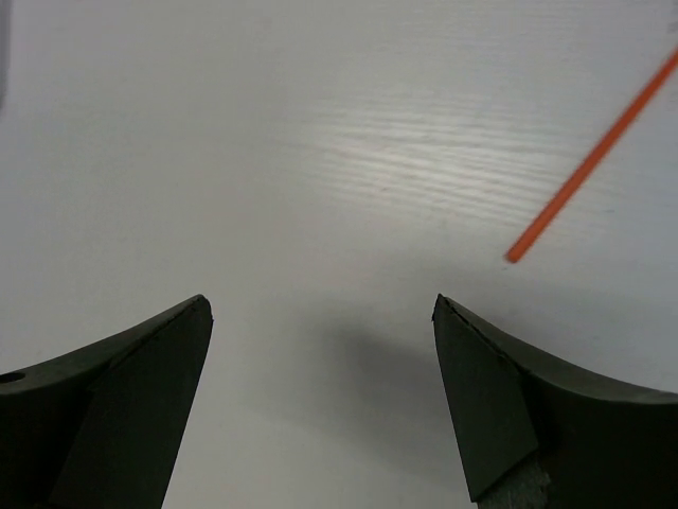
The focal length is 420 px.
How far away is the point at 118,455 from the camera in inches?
3.47

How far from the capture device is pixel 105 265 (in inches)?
11.90

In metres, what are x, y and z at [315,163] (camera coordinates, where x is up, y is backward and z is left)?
(0.058, -0.251, 0.015)

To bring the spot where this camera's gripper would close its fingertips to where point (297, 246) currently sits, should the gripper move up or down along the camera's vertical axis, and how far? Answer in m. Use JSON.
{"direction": "up", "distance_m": 0.025}

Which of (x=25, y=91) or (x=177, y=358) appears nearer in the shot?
(x=177, y=358)

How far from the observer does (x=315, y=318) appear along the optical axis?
0.257 meters

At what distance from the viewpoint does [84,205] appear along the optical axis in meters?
0.305

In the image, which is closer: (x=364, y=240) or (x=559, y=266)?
(x=559, y=266)

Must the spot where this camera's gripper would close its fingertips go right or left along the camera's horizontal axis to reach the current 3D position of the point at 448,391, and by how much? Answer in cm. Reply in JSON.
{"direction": "right", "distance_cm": 4.1}

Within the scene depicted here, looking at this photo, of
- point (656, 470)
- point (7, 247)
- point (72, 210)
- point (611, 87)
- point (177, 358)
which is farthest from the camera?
point (7, 247)

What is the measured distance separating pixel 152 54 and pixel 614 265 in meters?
0.312

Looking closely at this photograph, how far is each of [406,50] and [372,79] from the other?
24 mm

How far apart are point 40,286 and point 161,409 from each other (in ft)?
0.935

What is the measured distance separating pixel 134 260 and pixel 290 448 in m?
0.169

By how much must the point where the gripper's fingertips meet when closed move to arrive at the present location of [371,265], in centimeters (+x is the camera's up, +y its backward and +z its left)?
(1.4, -9.5, -2.5)

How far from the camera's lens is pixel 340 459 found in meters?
0.257

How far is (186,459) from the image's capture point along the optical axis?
0.955 ft

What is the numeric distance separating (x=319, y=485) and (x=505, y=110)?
0.814 feet

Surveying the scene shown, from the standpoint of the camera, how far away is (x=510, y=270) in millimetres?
222

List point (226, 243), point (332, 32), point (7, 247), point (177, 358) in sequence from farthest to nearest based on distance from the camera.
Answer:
point (7, 247), point (226, 243), point (332, 32), point (177, 358)

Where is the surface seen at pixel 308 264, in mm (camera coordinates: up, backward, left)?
(-2, -256, 19)

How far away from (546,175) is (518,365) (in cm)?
16.1

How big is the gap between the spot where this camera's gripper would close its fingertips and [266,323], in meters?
0.126

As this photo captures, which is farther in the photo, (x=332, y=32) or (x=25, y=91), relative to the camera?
(x=25, y=91)

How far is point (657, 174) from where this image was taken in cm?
20.0

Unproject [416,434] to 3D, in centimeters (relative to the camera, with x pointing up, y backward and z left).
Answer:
(-10.2, -24.2, -4.5)

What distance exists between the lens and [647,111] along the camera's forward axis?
0.200m
